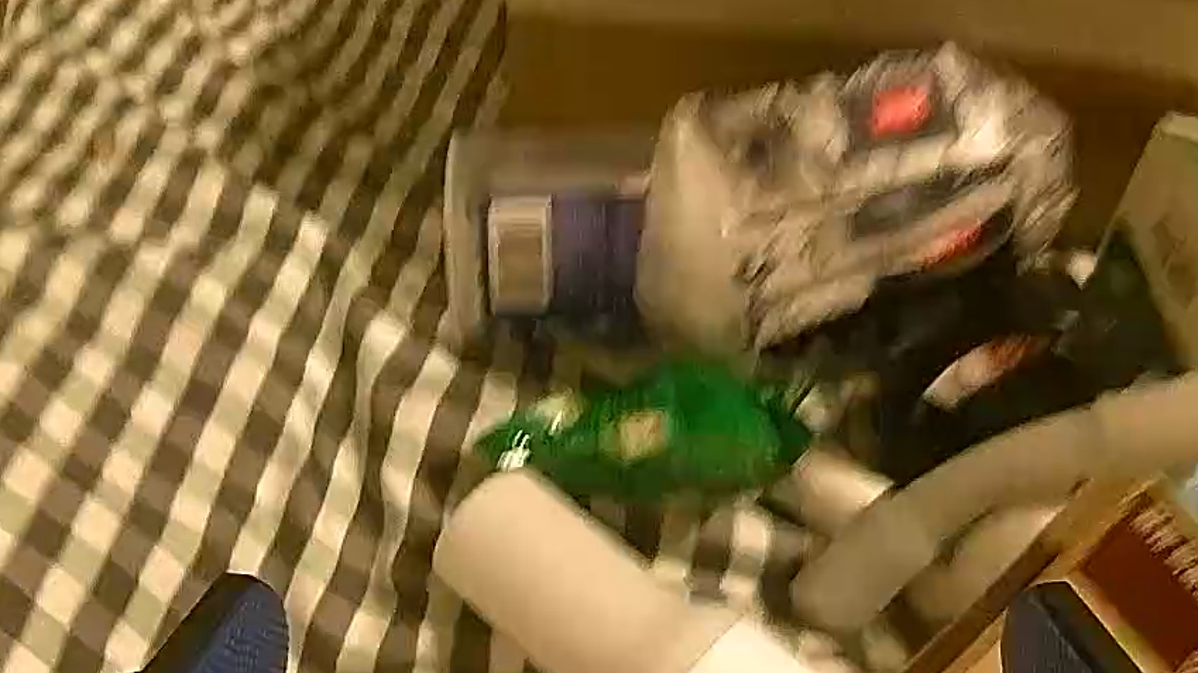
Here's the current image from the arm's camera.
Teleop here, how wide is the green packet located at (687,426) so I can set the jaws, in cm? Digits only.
3.0
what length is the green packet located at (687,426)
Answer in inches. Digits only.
3.2
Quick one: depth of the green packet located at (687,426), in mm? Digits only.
204
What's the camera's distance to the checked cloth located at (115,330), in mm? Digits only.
195
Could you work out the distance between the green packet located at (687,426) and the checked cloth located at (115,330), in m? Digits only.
0.149
